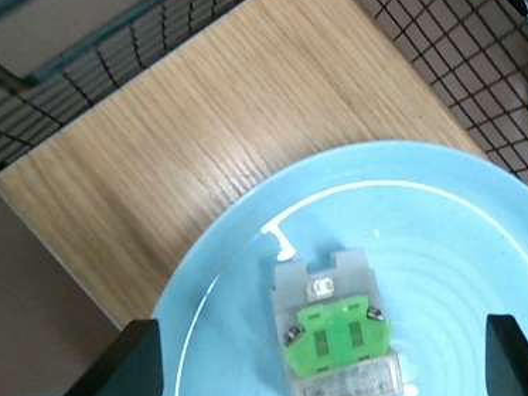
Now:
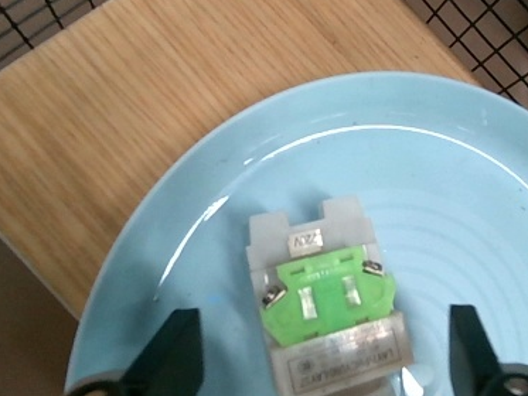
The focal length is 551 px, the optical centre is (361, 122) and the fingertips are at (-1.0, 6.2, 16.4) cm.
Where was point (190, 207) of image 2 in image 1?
[224, 251]
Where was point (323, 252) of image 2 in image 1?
[334, 299]
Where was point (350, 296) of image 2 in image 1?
[355, 337]
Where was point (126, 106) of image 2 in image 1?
[170, 159]
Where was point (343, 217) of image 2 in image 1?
[351, 268]
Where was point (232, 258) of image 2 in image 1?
[258, 294]
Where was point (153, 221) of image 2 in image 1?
[195, 264]
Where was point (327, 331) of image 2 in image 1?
[335, 366]
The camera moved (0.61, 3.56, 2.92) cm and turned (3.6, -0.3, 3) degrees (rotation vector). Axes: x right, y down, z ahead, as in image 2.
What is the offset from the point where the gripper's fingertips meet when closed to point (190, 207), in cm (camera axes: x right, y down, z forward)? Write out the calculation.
Same point in image 1: (224, 251)
Lens distortion: small
With the camera's turn undone = (224, 251) rotated by (-3.6, 0.3, -3) degrees = (233, 295)
Disparity in y = 295 - 207 = 88 px
Pixels from centre = 295 - 122 = 173 px
Depth = (focal length * move down - pixels from centre * move ahead) / disparity = (551 * 3.56 - 173 * 2.92) / 88 = (1961.56 - 505.16) / 88 = 1456.4 / 88 = 16.6 cm
Right of the camera = (x - centre x) * depth / focal length = (190 - 361) * 16.6 / 551 = -5.2 cm
Down from the camera = (y - centre y) * depth / focal length = (207 - 122) * 16.6 / 551 = 2.6 cm
From the fingertips = (right, down, depth) - fingertips = (-5.2, 2.6, 16.6) - (-1.0, 6.2, 16.4) = (-4.2, -3.6, 0.2) cm
Would closing now pinch that exact spot? no
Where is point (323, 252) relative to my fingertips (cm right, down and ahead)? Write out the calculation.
Same point in image 1: (334, 299)
Lens distortion: small
With the camera's turn undone = (334, 299) rotated by (-3.6, 0.3, -3) degrees = (347, 339)
Disparity in y = 339 - 252 = 87 px
Pixels from centre = 339 - 122 = 217 px
Depth = (focal length * move down - pixels from centre * move ahead) / disparity = (551 * 3.56 - 217 * 2.92) / 87 = (1961.56 - 633.64) / 87 = 1327.92 / 87 = 15.3 cm
Right of the camera = (x - centre x) * depth / focal length = (323 - 361) * 15.3 / 551 = -1.1 cm
Down from the camera = (y - centre y) * depth / focal length = (252 - 122) * 15.3 / 551 = 3.6 cm
From the fingertips = (right, down, depth) - fingertips = (-1.1, 3.6, 15.3) - (-1.0, 6.2, 16.4) = (-0.1, -2.6, -1.1) cm
Would closing now pinch that exact spot? no
